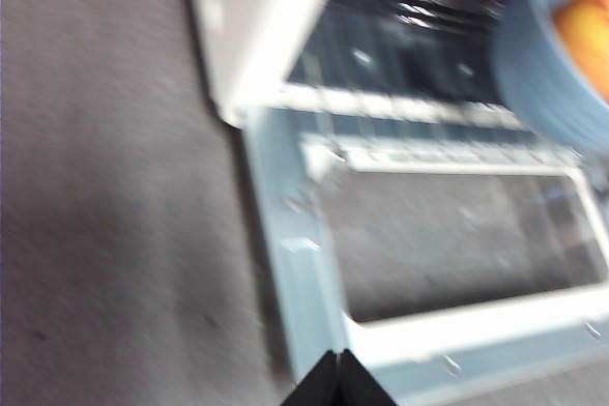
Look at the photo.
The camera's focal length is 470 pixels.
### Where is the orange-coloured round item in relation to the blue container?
The orange-coloured item is inside the blue container.

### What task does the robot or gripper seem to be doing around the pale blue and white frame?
possibly handling a rack or frame

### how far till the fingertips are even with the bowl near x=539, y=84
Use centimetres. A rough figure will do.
20

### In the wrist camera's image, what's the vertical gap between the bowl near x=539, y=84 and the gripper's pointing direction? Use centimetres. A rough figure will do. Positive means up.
6

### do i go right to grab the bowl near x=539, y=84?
Yes.

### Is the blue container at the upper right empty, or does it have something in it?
has something in it

